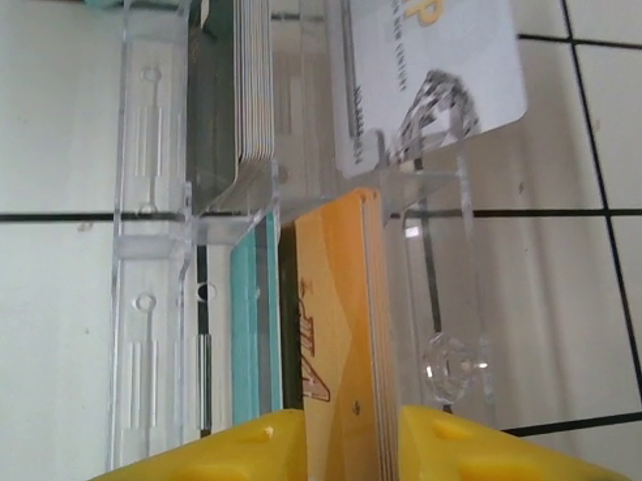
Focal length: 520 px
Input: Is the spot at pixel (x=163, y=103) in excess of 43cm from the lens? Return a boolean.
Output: False
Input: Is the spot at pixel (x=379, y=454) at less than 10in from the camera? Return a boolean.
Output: True
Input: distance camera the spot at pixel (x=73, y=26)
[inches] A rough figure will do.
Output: ~9in
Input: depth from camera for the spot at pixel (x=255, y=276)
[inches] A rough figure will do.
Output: ~6in
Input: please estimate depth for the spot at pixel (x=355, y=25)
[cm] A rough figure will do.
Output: ~16cm
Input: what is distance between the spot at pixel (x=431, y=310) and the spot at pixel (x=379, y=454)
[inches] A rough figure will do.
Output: ~5in
